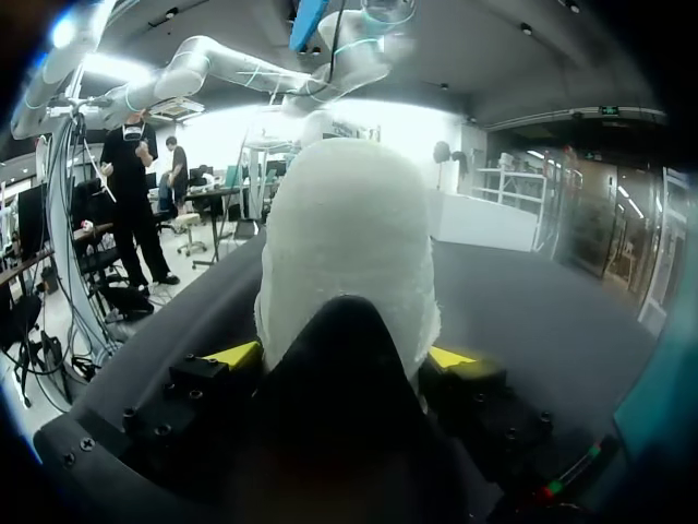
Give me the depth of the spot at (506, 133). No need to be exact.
Around 3486mm.
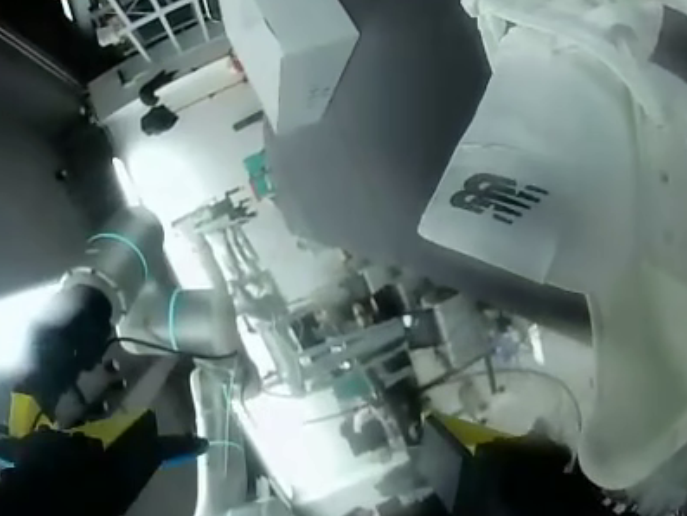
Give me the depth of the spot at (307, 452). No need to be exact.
Around 4016mm.
